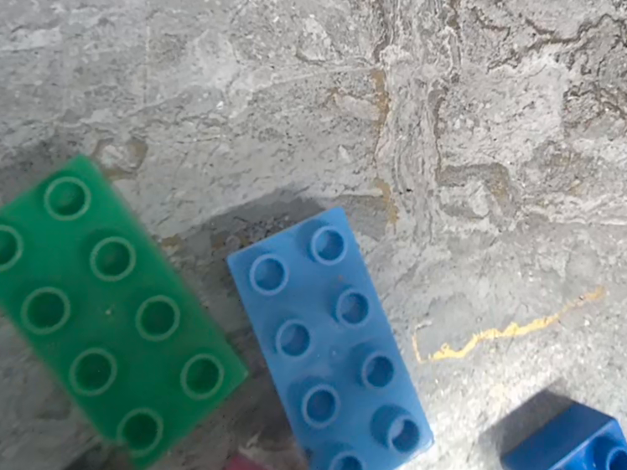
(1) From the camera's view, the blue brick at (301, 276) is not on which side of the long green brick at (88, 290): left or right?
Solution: left
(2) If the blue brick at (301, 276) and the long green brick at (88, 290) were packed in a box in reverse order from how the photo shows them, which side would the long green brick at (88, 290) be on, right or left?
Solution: right
